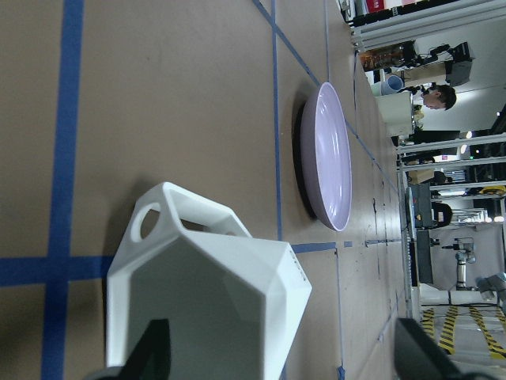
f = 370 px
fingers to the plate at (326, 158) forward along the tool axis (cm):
38.5
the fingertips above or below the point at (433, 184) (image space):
below
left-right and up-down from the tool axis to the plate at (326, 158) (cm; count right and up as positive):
(9.2, 6.5)
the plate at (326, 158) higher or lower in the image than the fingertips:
higher
